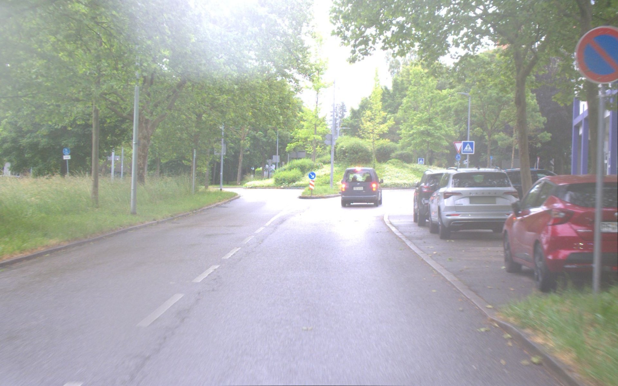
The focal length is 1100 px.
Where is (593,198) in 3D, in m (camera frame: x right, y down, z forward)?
(2.98, 0.10, 11.49)

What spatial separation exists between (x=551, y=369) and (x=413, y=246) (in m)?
14.0

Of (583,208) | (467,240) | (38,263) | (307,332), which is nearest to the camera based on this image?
(307,332)

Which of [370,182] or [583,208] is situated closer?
[583,208]

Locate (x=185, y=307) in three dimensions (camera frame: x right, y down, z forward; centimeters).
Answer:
(-135, 132, 1228)

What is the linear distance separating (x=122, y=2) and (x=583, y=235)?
1418 centimetres

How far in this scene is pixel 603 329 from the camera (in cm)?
978

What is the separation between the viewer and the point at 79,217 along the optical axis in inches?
1150

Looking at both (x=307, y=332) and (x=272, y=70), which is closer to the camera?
(x=307, y=332)

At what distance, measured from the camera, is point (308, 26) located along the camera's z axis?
4390cm

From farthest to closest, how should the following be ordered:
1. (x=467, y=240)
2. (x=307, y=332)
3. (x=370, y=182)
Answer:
(x=370, y=182) → (x=467, y=240) → (x=307, y=332)

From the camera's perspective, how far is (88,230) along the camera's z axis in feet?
83.0

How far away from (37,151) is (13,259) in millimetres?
46312

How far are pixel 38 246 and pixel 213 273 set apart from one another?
490 cm

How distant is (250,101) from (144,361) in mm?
45749

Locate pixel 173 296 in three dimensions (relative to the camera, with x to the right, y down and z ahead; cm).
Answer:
(-164, 131, 1356)

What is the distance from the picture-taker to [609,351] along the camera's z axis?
7.92 m

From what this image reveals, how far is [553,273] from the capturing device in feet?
43.8

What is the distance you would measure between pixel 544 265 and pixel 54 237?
11995 mm

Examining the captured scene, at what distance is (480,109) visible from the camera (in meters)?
73.4

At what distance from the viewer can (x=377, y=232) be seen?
27.2 metres

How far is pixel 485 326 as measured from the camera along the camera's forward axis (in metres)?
10.7

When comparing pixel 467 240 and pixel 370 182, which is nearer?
pixel 467 240
